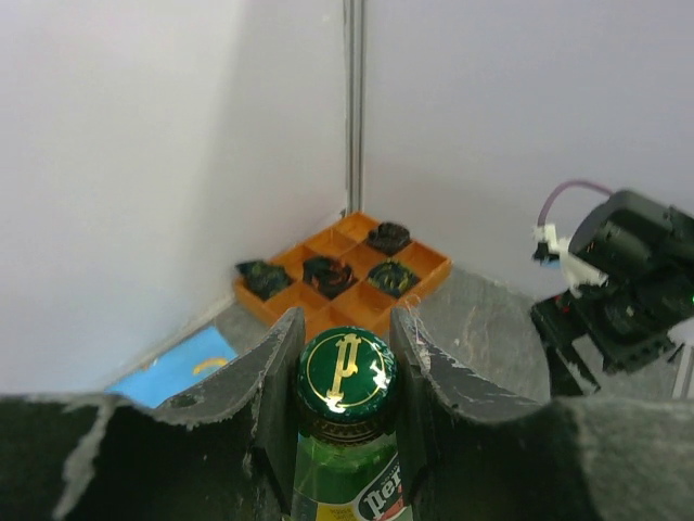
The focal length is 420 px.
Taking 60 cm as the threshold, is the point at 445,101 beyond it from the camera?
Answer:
Yes.
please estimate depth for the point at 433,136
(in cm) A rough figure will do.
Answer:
84
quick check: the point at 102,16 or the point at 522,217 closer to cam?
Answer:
point at 102,16
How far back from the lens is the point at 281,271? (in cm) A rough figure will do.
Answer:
79
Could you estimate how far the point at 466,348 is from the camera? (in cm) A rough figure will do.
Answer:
74
